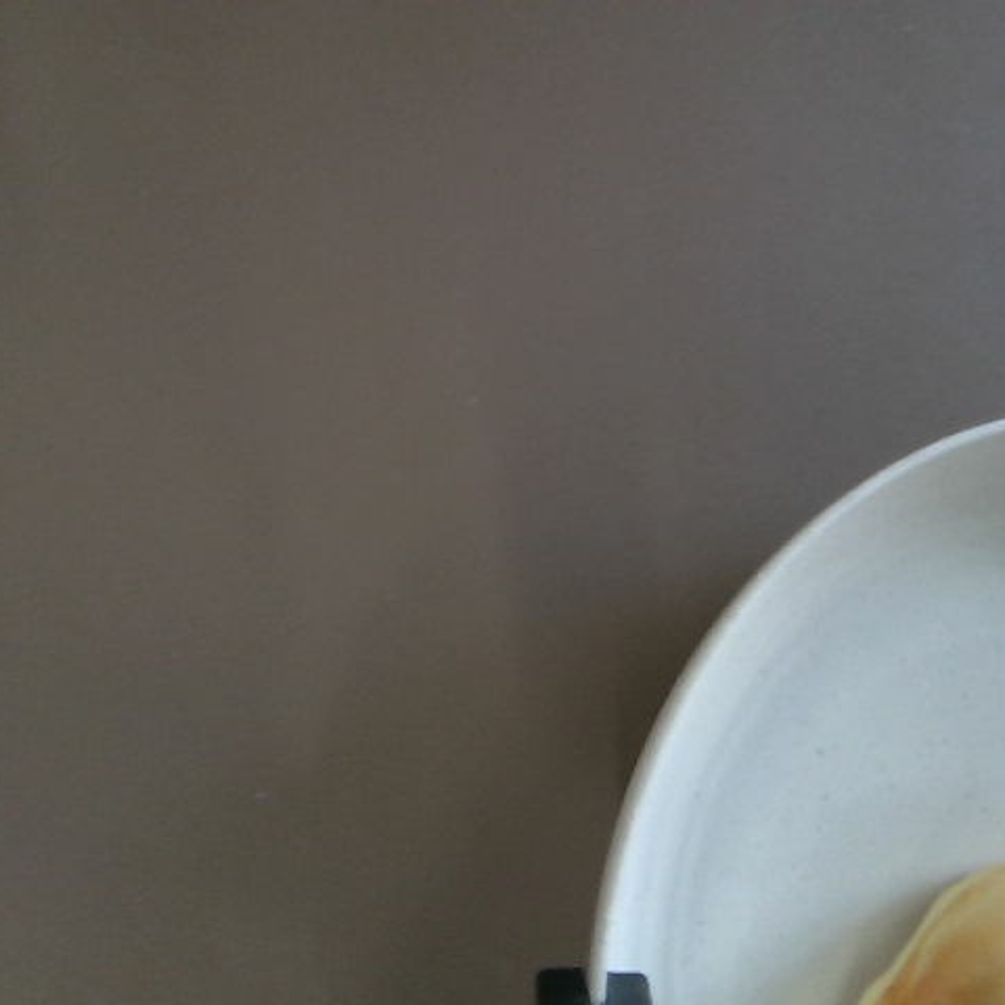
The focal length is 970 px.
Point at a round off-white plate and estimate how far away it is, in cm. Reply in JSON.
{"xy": [945, 691], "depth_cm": 20.1}
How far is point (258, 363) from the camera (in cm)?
18.3
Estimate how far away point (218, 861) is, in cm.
17.6
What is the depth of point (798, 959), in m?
0.188
